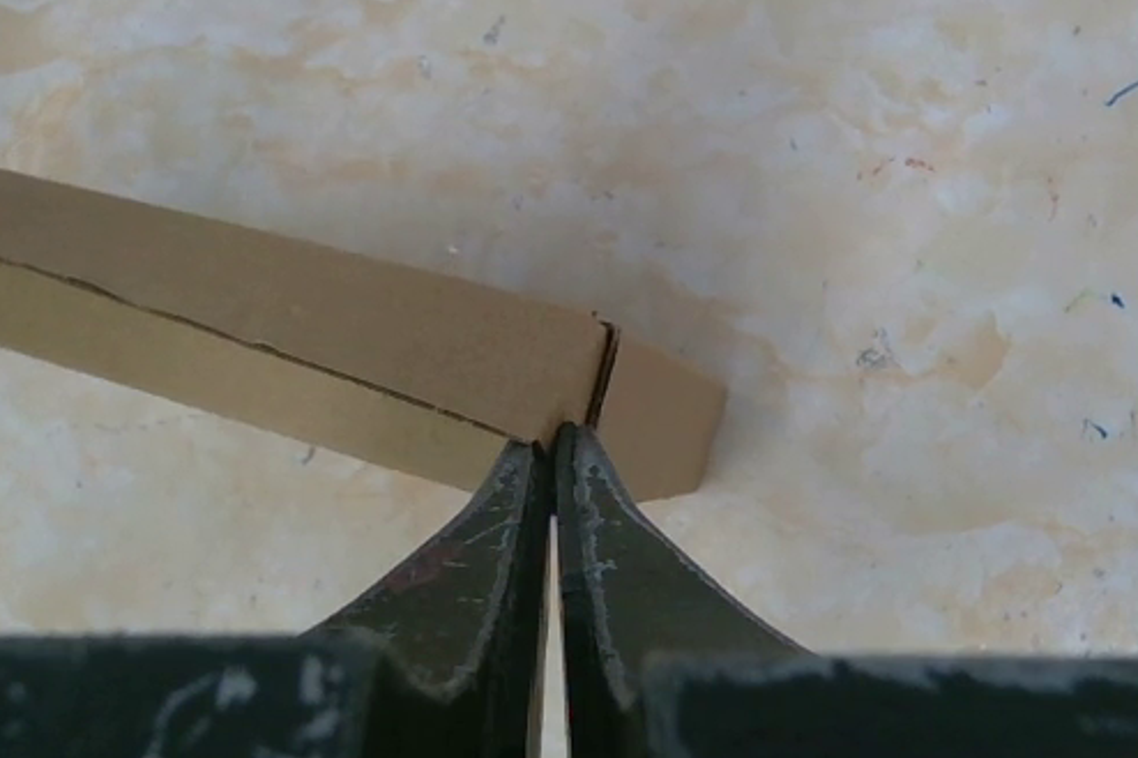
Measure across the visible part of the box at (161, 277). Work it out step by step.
True size: about 3.4 cm
Opposite edges: (132, 386), (179, 212)
Size in the image = sqrt((179 - 132)^2 + (386 - 212)^2) = 180 px
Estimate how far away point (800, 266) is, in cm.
27.9
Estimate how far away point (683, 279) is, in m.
0.287
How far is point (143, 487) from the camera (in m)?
0.319
